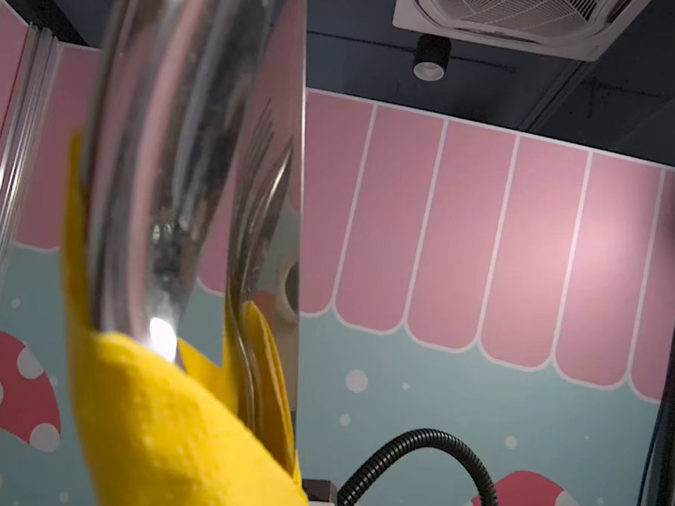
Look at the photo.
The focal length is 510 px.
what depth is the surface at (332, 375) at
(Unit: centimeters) Relative to the camera, the surface at (332, 375) sits at a depth of 71.6 cm.
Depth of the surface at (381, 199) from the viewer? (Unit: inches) Seen from the camera, the surface at (381, 199) lies at a depth of 30.1 in.
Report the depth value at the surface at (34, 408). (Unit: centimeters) The surface at (34, 408) is at a depth of 70.8 cm.
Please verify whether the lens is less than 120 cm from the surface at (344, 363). Yep
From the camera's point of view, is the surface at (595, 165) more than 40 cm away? Yep
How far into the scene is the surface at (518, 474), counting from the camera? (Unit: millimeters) Seen from the camera, the surface at (518, 474) lies at a depth of 695 mm.
